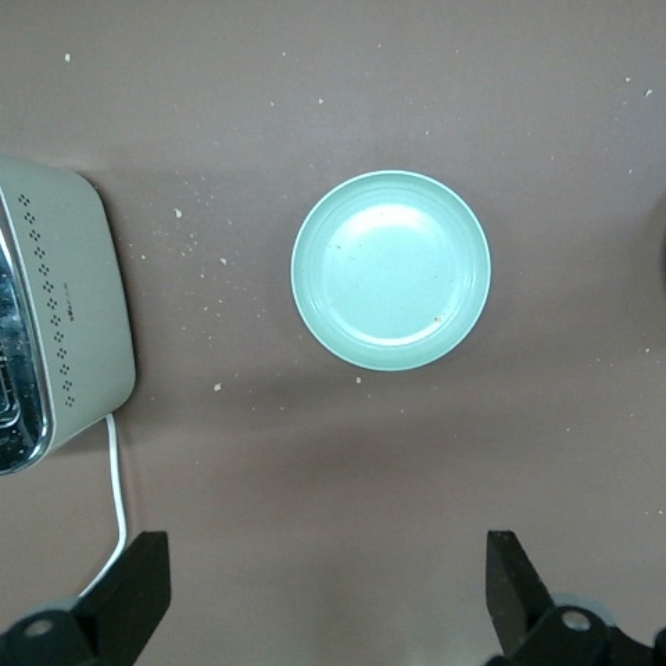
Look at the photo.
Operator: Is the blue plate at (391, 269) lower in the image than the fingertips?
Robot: no
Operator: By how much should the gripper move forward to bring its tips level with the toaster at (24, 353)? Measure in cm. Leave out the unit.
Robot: 22.5
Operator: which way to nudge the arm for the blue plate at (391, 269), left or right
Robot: right
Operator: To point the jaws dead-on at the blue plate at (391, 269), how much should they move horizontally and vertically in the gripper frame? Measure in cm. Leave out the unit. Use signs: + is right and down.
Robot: 3.8, -9.8
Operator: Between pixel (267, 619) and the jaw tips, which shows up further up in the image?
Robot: the jaw tips
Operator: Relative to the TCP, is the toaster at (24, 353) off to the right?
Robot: no
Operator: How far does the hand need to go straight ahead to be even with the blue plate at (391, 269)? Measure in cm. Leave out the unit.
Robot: 39.7
